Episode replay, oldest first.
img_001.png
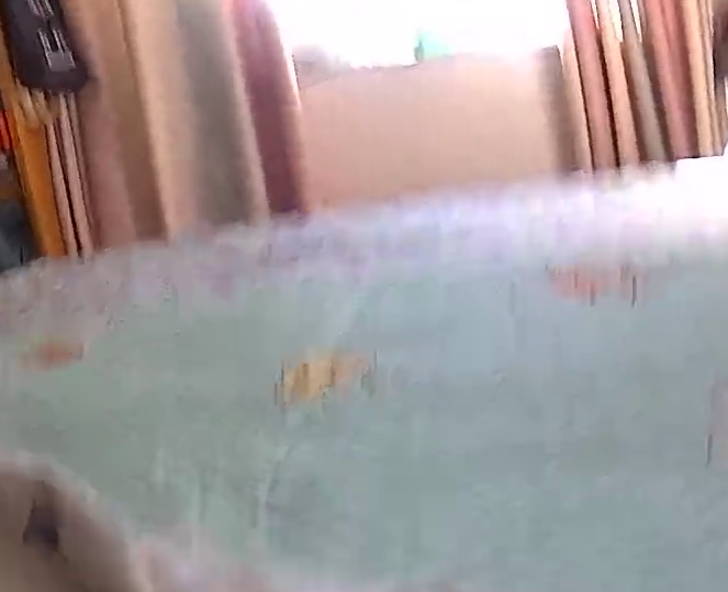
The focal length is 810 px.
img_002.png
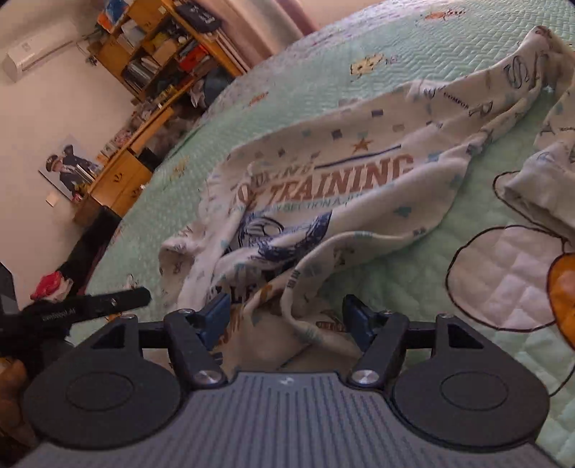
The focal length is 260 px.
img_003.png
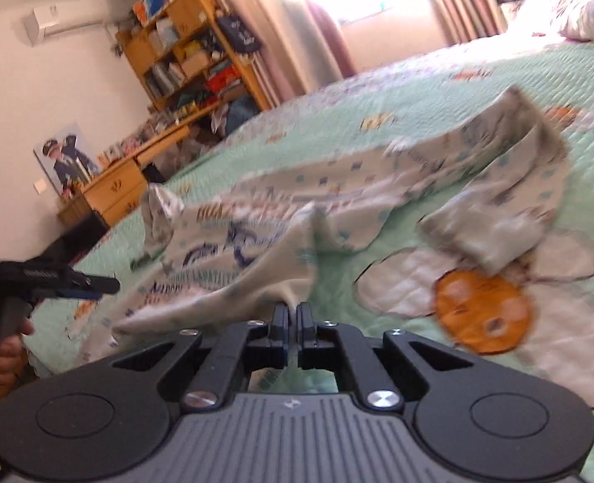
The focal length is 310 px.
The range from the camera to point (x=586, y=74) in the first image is 2.4m.
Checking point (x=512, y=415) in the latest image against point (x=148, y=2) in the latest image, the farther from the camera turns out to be point (x=148, y=2) in the latest image.
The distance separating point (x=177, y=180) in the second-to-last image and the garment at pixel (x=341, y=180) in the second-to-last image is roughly 0.6m.
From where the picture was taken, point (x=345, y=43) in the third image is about 2.0m away.
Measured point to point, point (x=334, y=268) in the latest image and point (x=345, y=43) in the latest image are 2.4m apart.
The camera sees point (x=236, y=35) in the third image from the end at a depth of 2.4m.
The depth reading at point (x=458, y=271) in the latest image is 0.2m.
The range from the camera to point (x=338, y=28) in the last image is 2.0m.
